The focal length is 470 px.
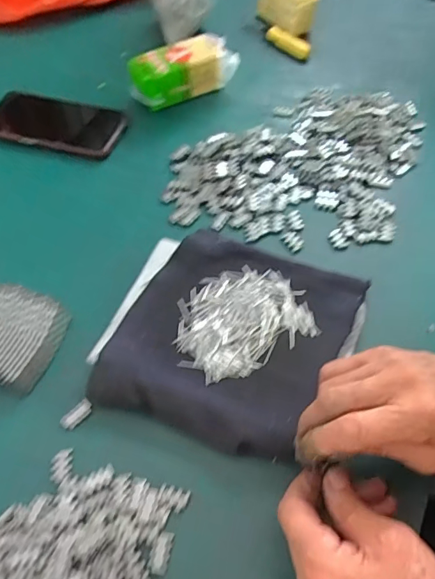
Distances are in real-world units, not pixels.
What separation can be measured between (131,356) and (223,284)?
102 mm

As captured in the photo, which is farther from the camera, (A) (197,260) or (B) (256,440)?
(A) (197,260)

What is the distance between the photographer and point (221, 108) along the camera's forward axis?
0.561 metres

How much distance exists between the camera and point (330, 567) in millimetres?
235

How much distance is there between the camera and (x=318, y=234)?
44.9 cm

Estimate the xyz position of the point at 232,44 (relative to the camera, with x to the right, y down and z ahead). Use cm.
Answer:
(1.9, -30.7, 60.3)

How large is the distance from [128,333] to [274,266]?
0.141 metres

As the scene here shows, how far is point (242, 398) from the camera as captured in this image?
350 mm

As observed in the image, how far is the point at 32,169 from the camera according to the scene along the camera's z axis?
1.744 feet

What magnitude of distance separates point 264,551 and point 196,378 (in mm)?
131

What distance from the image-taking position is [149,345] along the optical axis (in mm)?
377

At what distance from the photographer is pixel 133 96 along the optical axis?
559mm

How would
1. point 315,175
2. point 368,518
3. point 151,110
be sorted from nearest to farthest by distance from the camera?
point 368,518
point 315,175
point 151,110

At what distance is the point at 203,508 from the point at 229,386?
0.089 metres

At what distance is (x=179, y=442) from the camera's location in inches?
13.66

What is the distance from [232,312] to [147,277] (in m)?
0.088

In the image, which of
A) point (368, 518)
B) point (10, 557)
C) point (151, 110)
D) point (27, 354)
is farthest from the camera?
point (151, 110)

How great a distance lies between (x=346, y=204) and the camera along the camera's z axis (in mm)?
466

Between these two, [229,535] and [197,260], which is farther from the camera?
[197,260]

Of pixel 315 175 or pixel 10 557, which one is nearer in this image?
pixel 10 557

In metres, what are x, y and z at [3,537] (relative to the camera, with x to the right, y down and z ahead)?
(-0.146, 0.170, 0.310)

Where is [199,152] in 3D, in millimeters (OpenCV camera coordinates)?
(-19, -148, 512)

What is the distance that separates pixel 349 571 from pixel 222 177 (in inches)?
14.46
